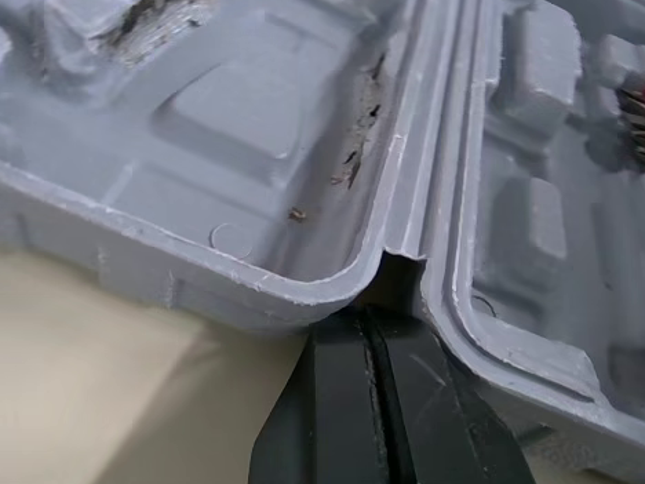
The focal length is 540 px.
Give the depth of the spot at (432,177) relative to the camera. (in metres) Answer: Roughly 0.095 metres
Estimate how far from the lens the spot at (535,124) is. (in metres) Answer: Roughly 0.149 metres
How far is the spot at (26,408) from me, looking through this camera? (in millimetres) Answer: Roughly 76 millimetres
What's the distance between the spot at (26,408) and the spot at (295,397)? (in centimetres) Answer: Roughly 4.0 centimetres
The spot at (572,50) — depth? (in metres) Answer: Roughly 0.162 metres
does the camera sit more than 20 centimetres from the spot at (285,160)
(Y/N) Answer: N
